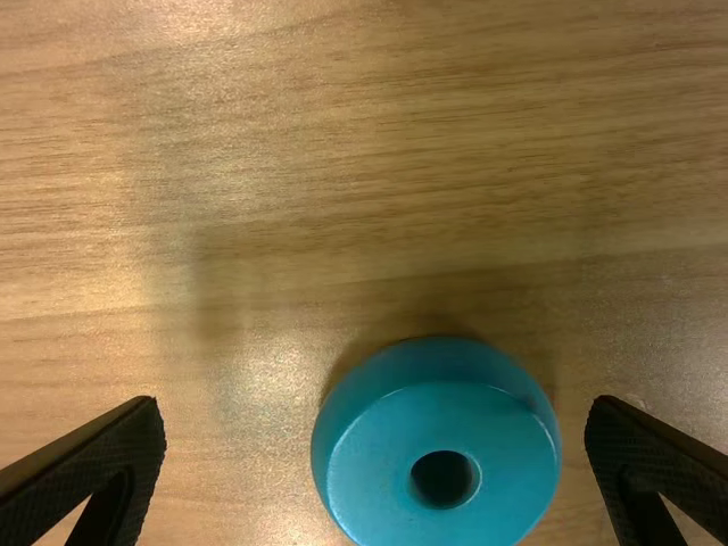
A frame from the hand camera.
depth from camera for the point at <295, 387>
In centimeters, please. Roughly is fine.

12 cm

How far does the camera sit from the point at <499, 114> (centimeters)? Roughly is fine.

10 cm

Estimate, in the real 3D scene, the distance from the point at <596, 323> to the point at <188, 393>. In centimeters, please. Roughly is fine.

11 cm

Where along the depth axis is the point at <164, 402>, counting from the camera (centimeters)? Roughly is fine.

12 cm

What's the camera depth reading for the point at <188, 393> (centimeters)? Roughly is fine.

12 cm

